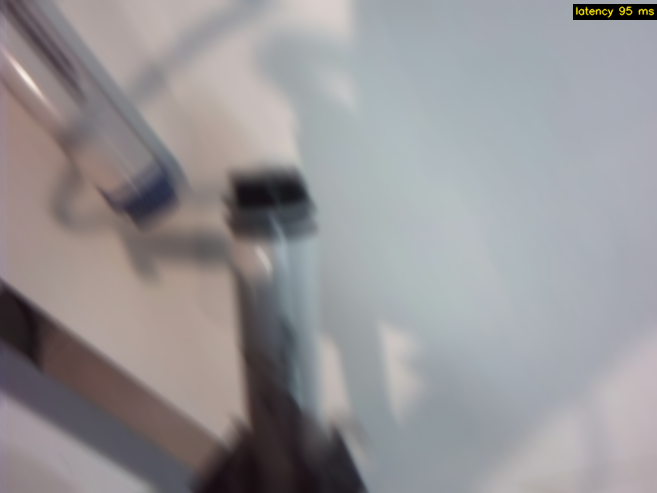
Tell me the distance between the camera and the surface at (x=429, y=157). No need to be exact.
0.11 meters.
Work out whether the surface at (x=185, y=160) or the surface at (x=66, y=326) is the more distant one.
The surface at (x=66, y=326).
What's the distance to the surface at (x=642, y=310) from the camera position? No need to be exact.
0.14 meters.
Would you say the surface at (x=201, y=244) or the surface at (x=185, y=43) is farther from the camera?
The surface at (x=201, y=244).
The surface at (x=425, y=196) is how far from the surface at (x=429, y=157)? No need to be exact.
0.01 meters.
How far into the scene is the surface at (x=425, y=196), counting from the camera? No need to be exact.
0.12 meters.
